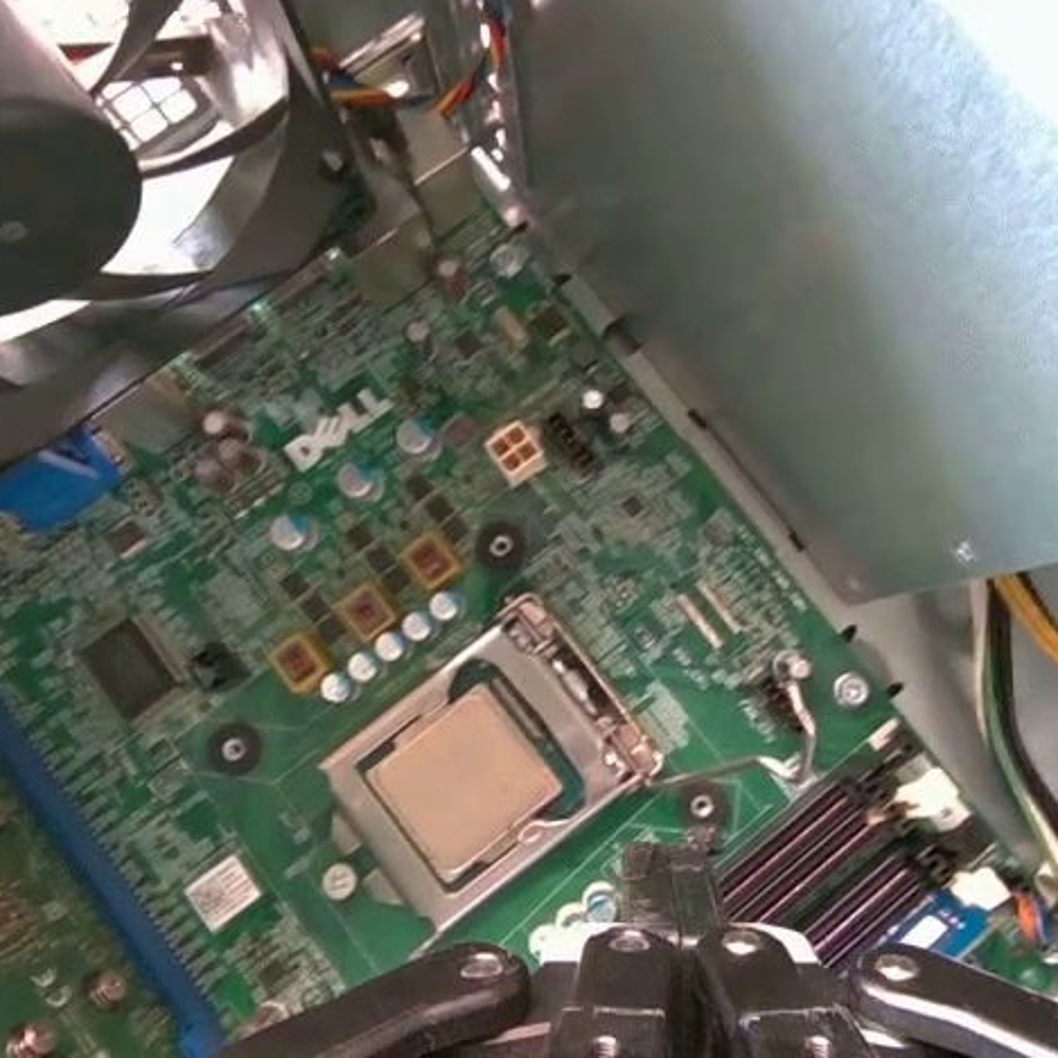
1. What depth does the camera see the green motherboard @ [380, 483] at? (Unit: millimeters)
211 millimeters from the camera.
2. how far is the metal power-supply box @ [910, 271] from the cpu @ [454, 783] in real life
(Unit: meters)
I get 0.142 meters.
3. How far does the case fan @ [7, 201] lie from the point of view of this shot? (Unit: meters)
That's 0.113 meters.
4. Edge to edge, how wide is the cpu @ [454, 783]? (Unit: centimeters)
Probably around 3.3 centimeters.
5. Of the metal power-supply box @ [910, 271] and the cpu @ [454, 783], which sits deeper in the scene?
The cpu lies farther out.
